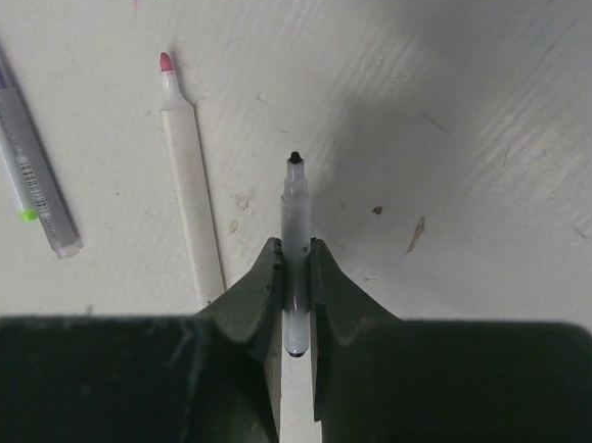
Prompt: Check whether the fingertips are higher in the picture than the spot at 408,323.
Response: Yes.

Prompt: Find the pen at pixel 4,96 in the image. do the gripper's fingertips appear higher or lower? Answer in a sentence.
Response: The gripper's fingertips are lower in the image.

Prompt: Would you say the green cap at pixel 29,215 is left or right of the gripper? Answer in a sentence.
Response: To line up with the green cap at pixel 29,215, the gripper must shift left.

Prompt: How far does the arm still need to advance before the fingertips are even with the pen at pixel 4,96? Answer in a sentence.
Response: Ignoring sideways offset, the pen at pixel 4,96 is ahead of the fingertips along the approach axis by 6.0cm.

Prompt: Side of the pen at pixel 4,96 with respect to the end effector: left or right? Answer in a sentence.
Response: To line up with the pen at pixel 4,96, the gripper must shift left.

